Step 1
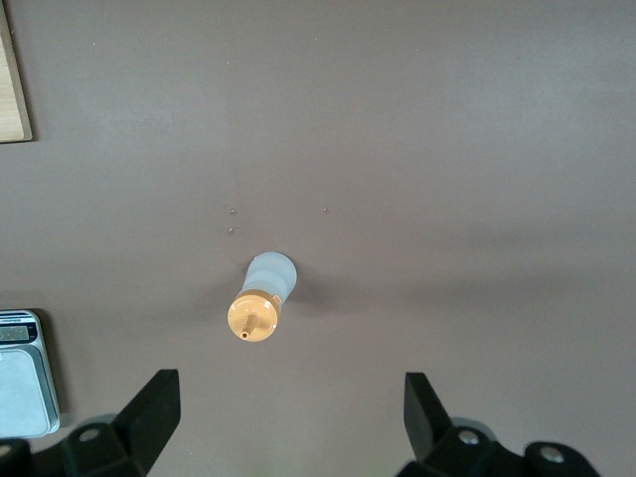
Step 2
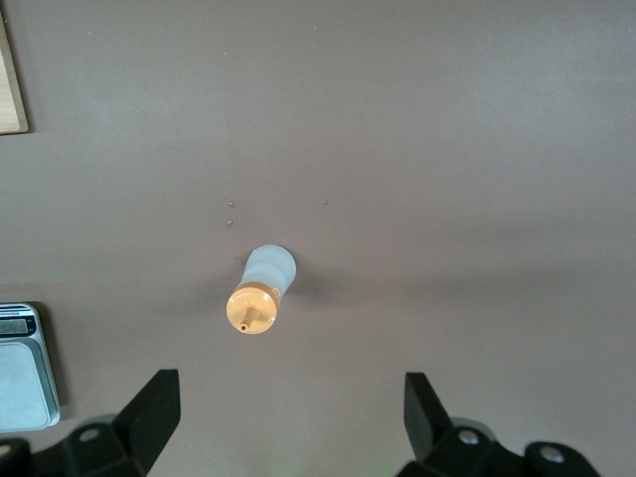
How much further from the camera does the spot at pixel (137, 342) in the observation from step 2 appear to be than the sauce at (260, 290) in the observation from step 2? It's 19.7 centimetres deeper.
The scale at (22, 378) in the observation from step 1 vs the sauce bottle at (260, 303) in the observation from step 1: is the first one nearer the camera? No
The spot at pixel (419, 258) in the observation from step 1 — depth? Around 55.2 centimetres.
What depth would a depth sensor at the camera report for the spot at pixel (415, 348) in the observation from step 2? It's 58.4 centimetres away.
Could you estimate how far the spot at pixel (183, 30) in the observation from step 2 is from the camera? Roughly 49.0 centimetres from the viewpoint.
